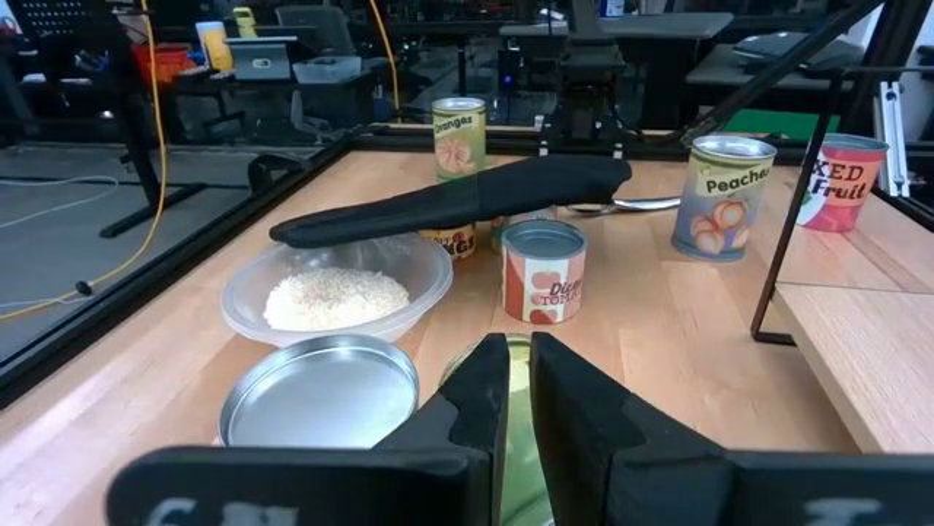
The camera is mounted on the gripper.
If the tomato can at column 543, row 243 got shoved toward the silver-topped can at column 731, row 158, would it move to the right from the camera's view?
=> yes
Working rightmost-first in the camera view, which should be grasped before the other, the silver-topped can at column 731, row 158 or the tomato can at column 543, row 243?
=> the silver-topped can
